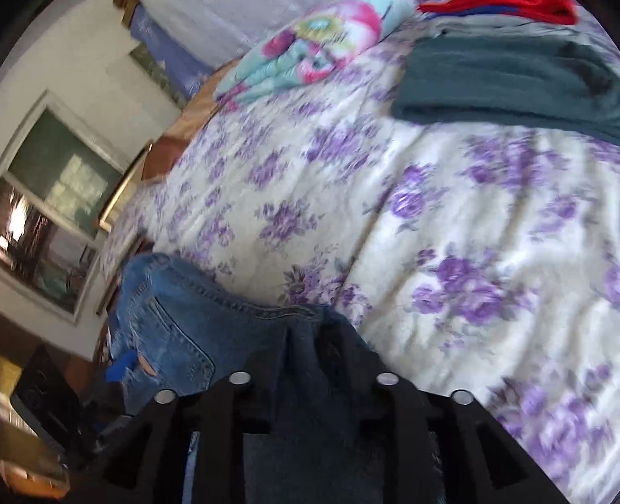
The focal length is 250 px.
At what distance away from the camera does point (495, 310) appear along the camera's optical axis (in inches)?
3.39

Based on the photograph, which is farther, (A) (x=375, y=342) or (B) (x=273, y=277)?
(B) (x=273, y=277)

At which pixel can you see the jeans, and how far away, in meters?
[172, 316], 0.158 meters

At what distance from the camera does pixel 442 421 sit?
5.7cm

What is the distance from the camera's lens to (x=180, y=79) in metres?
1.059

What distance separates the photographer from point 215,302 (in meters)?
0.155

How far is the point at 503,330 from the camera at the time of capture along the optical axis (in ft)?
0.260

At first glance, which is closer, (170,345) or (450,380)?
(450,380)

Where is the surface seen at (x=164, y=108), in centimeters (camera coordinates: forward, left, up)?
(126.8, 97.9, 98.2)

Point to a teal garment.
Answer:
(517, 80)

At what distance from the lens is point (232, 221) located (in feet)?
0.721

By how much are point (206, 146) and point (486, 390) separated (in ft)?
1.854

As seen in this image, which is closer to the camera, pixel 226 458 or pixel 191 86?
pixel 226 458

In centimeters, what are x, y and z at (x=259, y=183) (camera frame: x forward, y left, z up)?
(23.2, 4.8, 6.6)

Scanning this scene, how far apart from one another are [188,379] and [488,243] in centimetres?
19.5

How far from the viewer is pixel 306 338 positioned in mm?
110

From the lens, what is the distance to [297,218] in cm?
19.4

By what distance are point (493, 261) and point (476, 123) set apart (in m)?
0.119

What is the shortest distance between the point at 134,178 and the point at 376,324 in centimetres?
171.4
